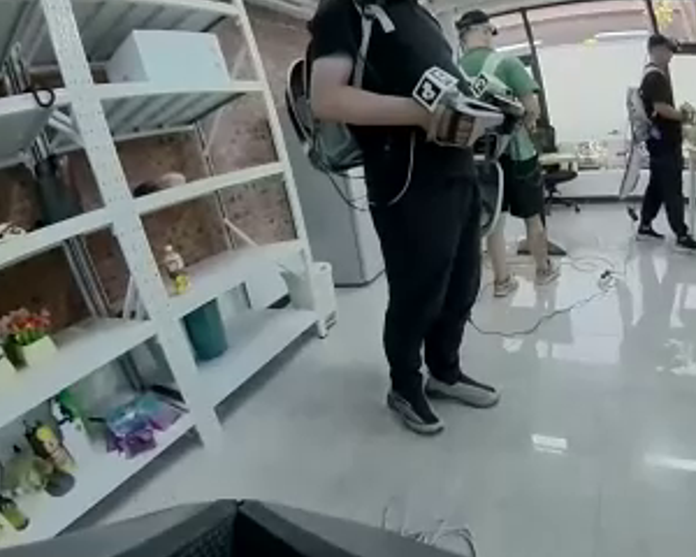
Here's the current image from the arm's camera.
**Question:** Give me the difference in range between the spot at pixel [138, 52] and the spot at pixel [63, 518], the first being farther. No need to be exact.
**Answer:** Roughly 43 cm.

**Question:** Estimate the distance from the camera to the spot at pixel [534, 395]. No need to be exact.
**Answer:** Roughly 128 cm.

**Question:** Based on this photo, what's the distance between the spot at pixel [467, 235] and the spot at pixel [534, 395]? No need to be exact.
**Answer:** Roughly 66 cm.

